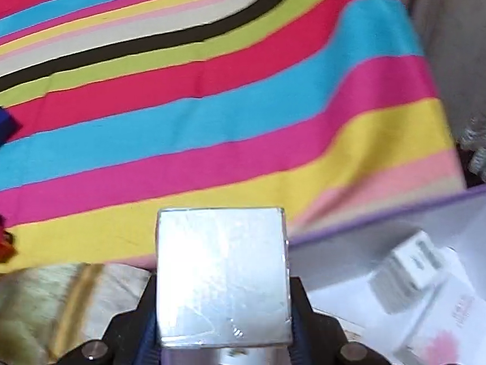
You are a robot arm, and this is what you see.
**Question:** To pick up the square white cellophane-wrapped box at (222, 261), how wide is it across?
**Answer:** roughly 0.039 meters

